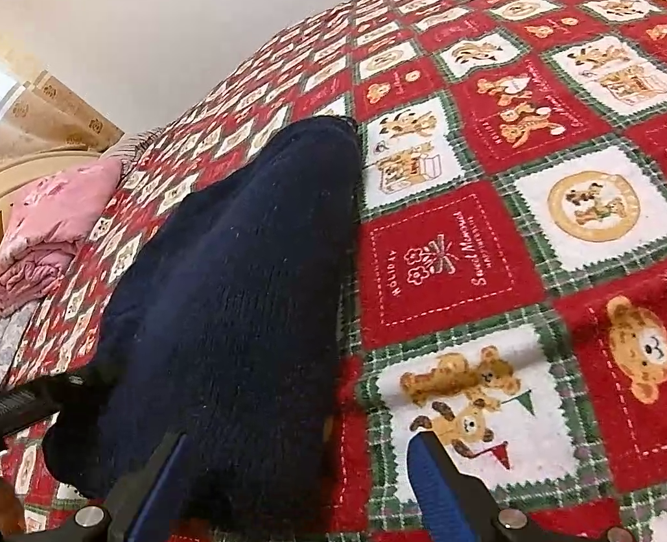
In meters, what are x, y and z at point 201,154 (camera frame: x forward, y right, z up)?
(0.713, -0.246, 0.230)

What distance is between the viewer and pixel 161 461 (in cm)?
8.8

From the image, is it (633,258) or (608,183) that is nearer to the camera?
(633,258)

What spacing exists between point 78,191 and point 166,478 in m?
1.29

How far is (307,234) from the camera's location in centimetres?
22.7

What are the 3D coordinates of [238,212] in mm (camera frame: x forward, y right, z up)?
(247, -59, 38)

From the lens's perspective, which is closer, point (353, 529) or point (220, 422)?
point (353, 529)

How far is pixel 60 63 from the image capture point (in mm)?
1631

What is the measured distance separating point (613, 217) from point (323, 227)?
16.3 centimetres

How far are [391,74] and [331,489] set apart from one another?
16.18 inches

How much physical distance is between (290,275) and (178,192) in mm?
486

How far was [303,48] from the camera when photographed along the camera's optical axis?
89.5cm

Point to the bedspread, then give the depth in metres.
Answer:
(618, 276), 0.142 metres

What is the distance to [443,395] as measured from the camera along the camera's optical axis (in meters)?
0.16

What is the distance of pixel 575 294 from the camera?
151 millimetres

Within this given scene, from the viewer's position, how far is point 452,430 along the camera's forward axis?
146mm

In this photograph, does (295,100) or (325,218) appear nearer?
(325,218)

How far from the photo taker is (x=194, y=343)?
187 mm
